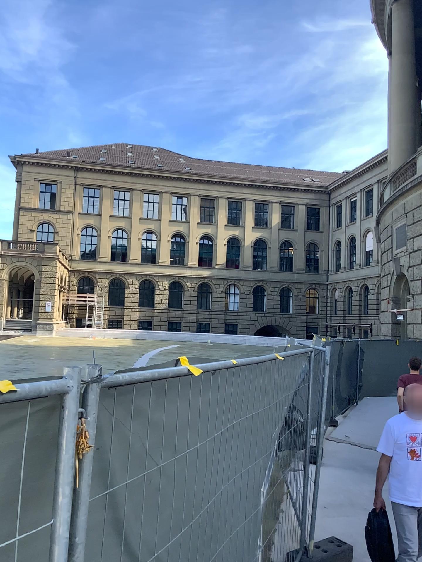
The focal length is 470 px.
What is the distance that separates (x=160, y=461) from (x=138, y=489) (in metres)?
0.13

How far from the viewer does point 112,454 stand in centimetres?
145

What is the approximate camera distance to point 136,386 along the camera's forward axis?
153cm

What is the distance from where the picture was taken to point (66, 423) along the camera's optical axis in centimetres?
112

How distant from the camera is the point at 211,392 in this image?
221cm

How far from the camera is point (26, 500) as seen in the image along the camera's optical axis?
122cm

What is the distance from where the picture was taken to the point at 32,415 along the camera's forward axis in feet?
3.63

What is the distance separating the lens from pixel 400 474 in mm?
3641

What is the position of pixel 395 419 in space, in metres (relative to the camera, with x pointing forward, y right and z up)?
(3.69, 1.46, -1.14)

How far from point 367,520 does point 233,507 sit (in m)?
1.53

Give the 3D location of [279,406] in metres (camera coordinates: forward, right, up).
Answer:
(3.22, 0.47, -0.90)

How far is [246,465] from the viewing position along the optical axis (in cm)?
276

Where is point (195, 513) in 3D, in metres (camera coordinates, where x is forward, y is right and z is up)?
(2.28, -0.07, -1.16)

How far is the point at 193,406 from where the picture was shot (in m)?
2.09
